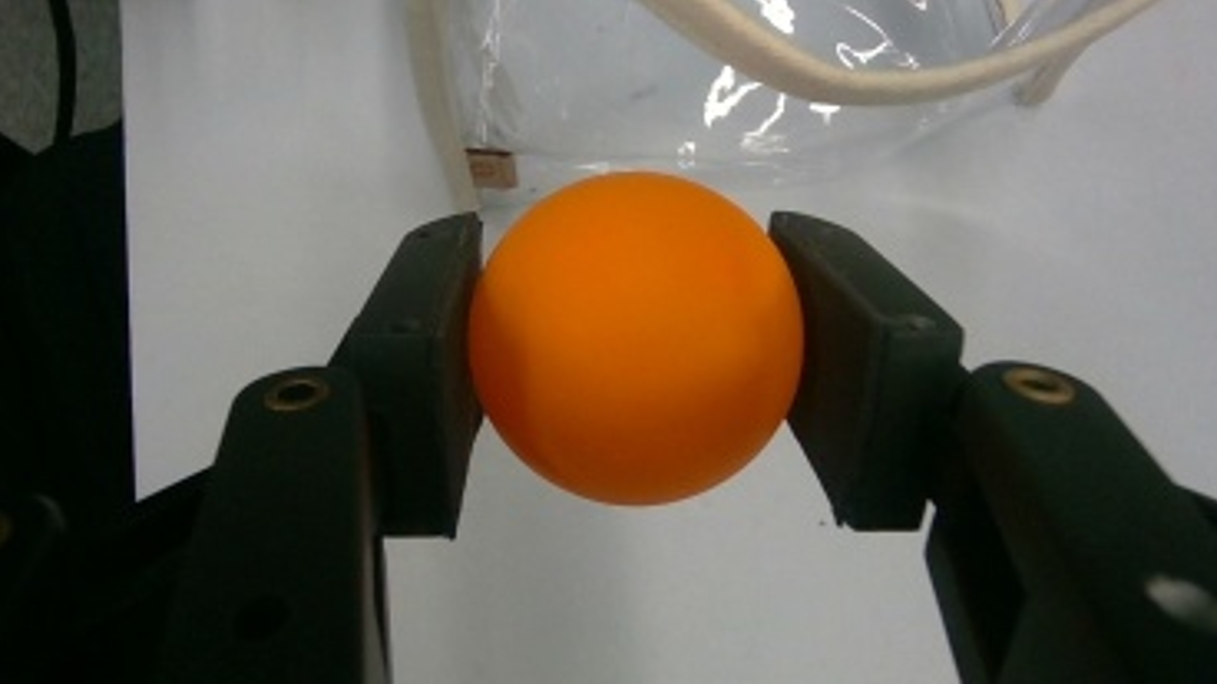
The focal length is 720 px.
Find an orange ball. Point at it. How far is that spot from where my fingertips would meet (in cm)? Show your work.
Where the fingertips would meet: pixel (631, 328), depth ≈ 11.2 cm
Orange ball: pixel (636, 328), depth ≈ 8.5 cm
Ahead = object depth − fingertip depth = 8.5 − 11.2 = -2.7 cm
Right of the fingertips ≈ -0.1 cm
Down from the fingertips ≈ -0.2 cm
Straight-line distance = √(ahead² + right² + down²) = √((-2.7)² + (-0.1)² + (-0.2)²) = 2.7 cm
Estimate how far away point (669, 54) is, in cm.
31.4
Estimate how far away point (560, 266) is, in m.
0.090
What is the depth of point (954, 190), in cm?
29.2
